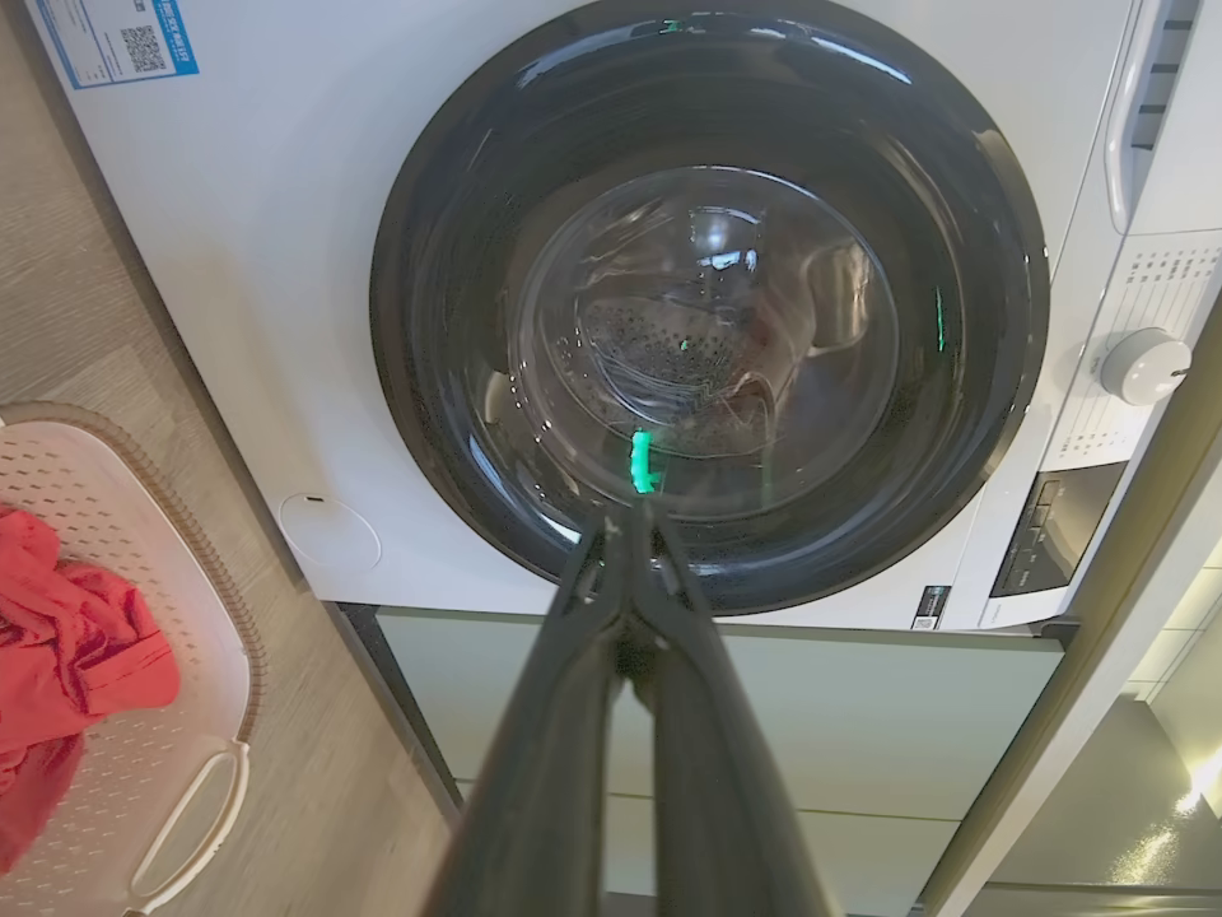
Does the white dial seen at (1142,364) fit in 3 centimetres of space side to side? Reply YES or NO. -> NO
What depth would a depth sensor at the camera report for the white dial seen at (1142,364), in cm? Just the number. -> 40.8
